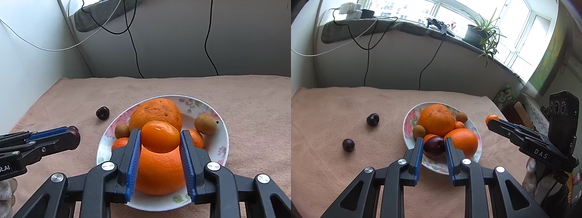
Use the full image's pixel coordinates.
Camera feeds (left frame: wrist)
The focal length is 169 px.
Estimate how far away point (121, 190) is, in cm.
6.6
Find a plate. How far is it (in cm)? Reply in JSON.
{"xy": [220, 138], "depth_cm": 19.3}
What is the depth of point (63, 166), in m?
0.246
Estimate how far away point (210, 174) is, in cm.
7.3
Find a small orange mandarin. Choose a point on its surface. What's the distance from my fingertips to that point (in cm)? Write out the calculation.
Where the fingertips would meet: at (159, 138), depth ≈ 12.9 cm
Small orange mandarin: at (160, 136), depth ≈ 11.2 cm
Ahead = object depth - fingertip depth = 11.2 - 12.9 = -1.7 cm
Right of the fingertips ≈ 0.0 cm
Down from the fingertips ≈ -0.6 cm
Total distance = sqrt(ahead^2 + right^2 + down^2) = sqrt((-1.7)^2 + 0.0^2 + (-0.6)^2) = 1.8 cm
